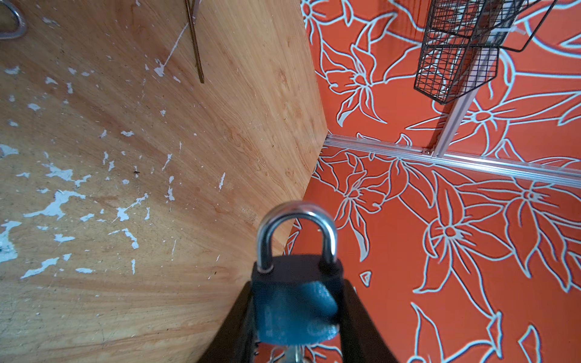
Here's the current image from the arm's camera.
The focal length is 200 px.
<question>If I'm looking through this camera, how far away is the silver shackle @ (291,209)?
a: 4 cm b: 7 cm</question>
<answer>b: 7 cm</answer>
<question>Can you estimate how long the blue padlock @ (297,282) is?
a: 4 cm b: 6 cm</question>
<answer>b: 6 cm</answer>
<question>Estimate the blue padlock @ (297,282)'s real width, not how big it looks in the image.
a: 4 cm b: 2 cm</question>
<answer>a: 4 cm</answer>
